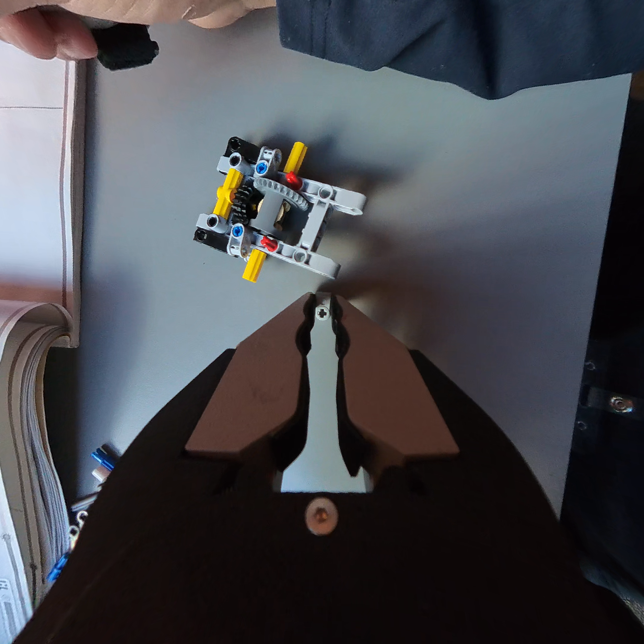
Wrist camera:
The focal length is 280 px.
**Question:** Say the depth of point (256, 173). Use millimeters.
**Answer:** 143 mm

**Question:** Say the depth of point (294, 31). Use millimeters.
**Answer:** 117 mm

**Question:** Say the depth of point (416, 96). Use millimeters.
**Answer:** 148 mm

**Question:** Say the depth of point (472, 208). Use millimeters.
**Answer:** 146 mm

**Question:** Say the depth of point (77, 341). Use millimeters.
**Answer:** 169 mm

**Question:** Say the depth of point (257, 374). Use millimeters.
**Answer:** 85 mm

